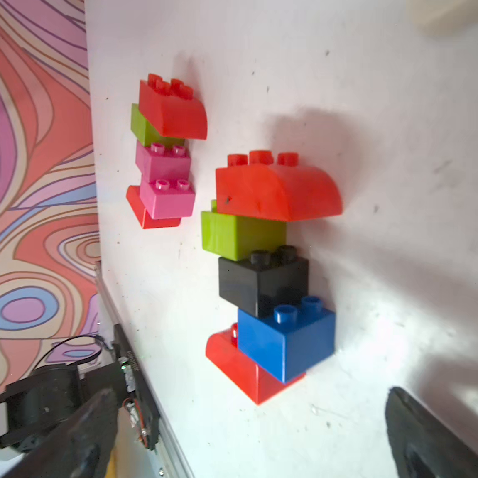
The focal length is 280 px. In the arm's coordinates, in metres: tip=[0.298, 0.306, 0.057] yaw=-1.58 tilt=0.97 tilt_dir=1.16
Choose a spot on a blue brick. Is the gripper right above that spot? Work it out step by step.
Blue brick: pixel (287, 341)
Going straight down, the gripper lands at: (346, 356)
Offset right in the image ≈ -0.007 m
Offset up in the image ≈ 0.012 m
Image right, in the arm's axes = (cos(yaw), sin(yaw)) = (cos(-1.58), sin(-1.58)) = (-0.009, -1.000)
Image up, in the arm's axes = (-sin(yaw), cos(yaw)) = (1.000, -0.009)
Move = offset right × image right + offset up × image up = -0.007 × (-0.009, -1.000) + 0.012 × (1.000, -0.009) = (0.012, 0.007) m
Target = tip + move = (0.298, 0.306) + (0.012, 0.007) = (0.310, 0.313) m
Distance to move = √(0.012² + 0.007²) = 0.014 m
Lined up (within 0.02 m)? 0.014 < 0.02, so yes
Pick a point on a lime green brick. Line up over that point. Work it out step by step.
Lime green brick: pixel (234, 236)
Going straight down, the gripper lands at: (346, 356)
Offset right in the image ≈ -0.038 m
Offset up in the image ≈ 0.049 m
Image right, in the arm's axes = (cos(yaw), sin(yaw)) = (cos(-1.58), sin(-1.58)) = (-0.009, -1.000)
Image up, in the arm's axes = (-sin(yaw), cos(yaw)) = (1.000, -0.009)
Move = offset right × image right + offset up × image up = -0.038 × (-0.009, -1.000) + 0.049 × (1.000, -0.009) = (0.049, 0.038) m
Target = tip + move = (0.298, 0.306) + (0.049, 0.038) = (0.347, 0.344) m
Distance to move = √(0.049² + 0.038²) = 0.062 m
Lined up to begin with (within 0.02 m)? 0.062 ≥ 0.02, so no
